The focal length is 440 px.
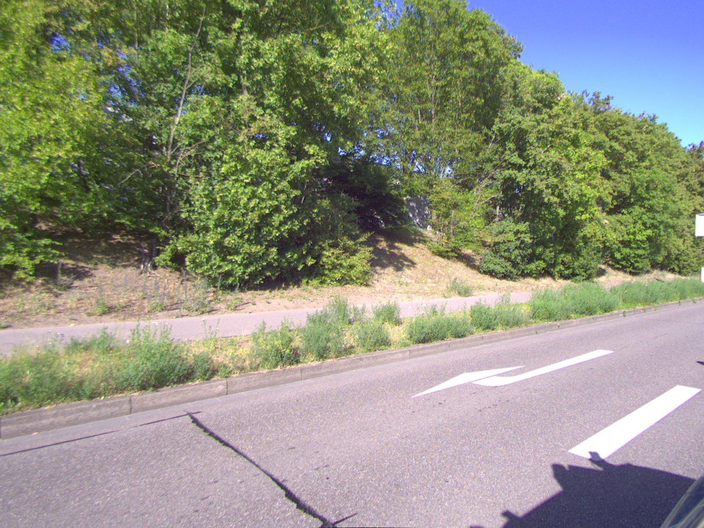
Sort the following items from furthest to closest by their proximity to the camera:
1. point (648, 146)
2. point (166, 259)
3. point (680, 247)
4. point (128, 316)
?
point (680, 247) > point (648, 146) > point (166, 259) > point (128, 316)

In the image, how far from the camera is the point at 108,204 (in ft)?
33.5

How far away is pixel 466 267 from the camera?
59.0 feet

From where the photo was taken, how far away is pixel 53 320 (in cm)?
766

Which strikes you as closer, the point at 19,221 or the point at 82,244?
the point at 19,221

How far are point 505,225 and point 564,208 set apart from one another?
3.41 metres

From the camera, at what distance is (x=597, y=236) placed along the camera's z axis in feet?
68.8

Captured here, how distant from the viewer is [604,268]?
26316 millimetres

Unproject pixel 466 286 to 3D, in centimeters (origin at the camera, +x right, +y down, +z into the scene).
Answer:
(395, 73, 1493)

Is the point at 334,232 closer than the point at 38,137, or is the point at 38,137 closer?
the point at 38,137

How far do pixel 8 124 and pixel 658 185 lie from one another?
31.3 meters

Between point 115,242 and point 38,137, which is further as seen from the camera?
point 115,242

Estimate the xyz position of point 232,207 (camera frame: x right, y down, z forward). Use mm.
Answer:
(-2717, -1240, 9979)

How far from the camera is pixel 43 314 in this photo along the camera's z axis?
7747mm

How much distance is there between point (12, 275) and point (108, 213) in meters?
2.17

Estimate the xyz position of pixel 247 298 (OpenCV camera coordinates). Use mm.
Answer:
(-2430, 773, 10274)

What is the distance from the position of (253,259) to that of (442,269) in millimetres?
8818

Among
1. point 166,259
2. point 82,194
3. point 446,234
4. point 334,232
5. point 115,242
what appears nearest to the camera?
point 82,194

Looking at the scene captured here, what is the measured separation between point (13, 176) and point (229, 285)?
4525 millimetres

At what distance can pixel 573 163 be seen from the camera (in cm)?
1756

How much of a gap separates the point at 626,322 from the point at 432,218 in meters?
13.4

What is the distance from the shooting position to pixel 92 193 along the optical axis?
10212 mm

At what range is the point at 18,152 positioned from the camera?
8149mm
